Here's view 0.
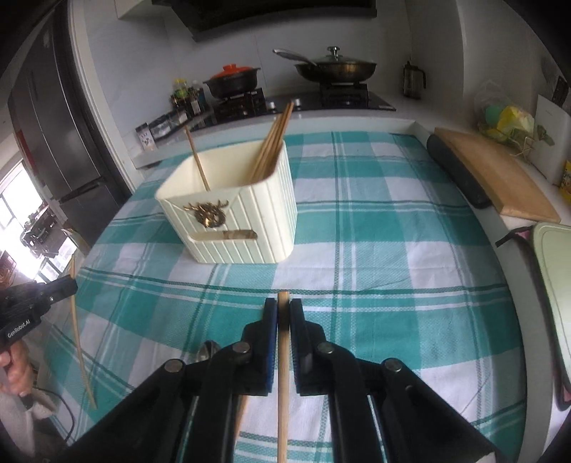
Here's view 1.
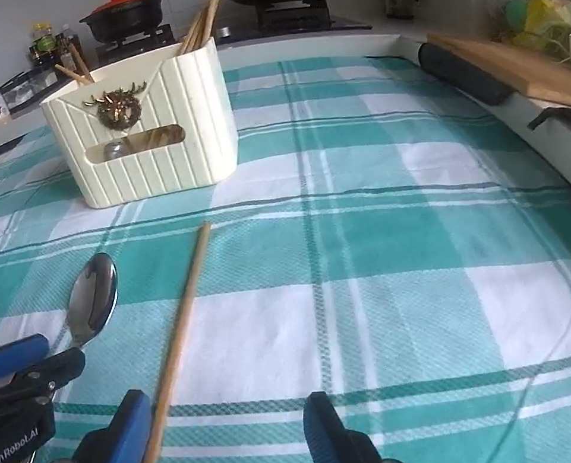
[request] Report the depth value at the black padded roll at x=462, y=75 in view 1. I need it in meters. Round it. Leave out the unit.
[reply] 0.44
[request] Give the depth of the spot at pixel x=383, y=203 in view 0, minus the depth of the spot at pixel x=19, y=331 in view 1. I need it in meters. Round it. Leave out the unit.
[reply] 0.13
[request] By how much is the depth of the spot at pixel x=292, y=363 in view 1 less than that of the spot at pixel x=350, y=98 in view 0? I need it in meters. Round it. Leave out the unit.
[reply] 0.46
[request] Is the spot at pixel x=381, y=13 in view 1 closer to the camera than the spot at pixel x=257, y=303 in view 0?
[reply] no
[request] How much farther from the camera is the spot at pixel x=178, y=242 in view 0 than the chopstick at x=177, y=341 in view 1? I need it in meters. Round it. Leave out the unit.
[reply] 0.17
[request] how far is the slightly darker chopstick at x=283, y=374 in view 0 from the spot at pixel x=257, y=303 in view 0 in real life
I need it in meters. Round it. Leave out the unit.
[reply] 0.15
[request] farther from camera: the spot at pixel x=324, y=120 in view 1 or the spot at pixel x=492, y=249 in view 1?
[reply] spot at pixel x=324, y=120 in view 1
